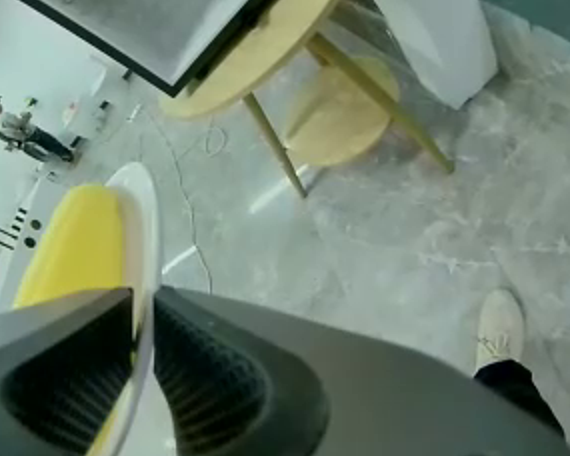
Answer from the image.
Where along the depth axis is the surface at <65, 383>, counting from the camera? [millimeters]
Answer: 66 millimeters
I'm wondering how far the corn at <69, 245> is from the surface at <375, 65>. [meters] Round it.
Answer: 0.94 meters
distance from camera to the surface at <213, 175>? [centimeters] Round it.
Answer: 158 centimeters
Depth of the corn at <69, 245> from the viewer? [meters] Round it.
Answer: 0.11 meters
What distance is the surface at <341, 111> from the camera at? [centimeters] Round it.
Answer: 88 centimeters
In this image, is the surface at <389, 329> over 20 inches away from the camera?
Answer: yes
